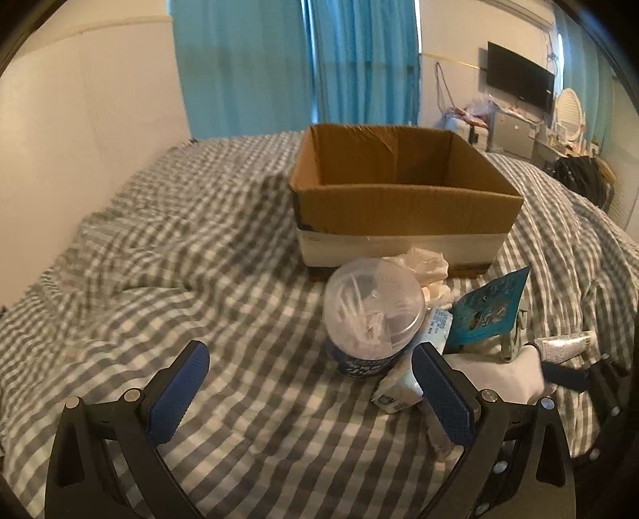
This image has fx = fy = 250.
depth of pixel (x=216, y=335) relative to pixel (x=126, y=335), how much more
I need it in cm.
The gap is 4.6 cm.
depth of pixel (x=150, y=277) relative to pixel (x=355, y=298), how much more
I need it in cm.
The gap is 6.3 cm.
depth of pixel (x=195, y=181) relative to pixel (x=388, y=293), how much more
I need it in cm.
The gap is 26.6 cm.
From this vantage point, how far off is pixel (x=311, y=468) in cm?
12.3 cm, roughly.
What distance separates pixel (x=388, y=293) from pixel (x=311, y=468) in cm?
That's roughly 13.1 cm.
